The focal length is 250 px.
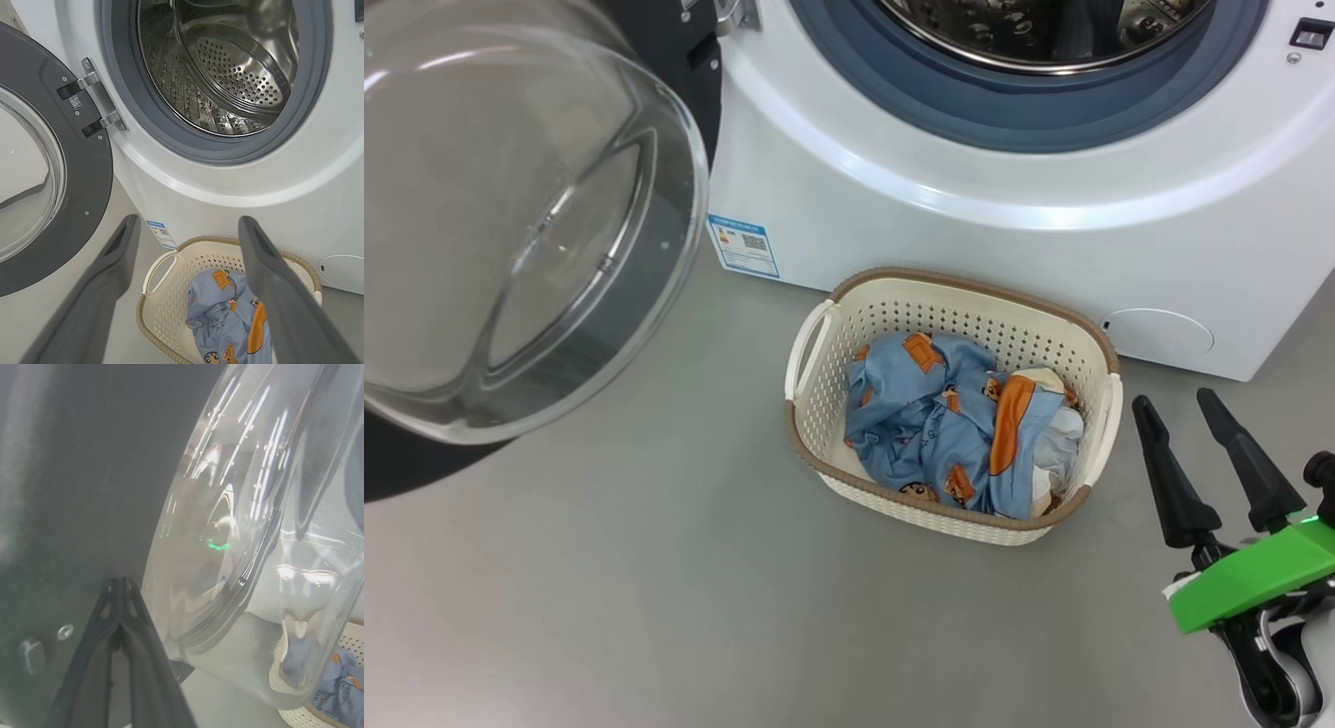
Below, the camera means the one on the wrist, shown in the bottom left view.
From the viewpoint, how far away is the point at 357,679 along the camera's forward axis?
0.582m

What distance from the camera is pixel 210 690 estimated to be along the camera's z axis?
536mm

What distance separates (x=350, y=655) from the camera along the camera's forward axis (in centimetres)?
59.2

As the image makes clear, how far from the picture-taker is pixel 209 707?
0.513 m
